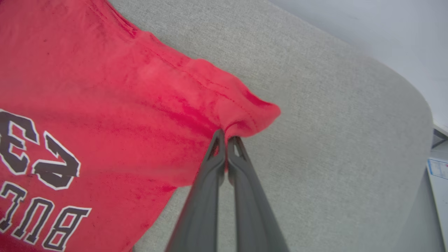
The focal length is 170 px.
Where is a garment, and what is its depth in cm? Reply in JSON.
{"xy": [88, 88], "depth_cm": 17.7}
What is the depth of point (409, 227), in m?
0.24
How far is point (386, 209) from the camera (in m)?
0.24
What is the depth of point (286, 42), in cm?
22.3
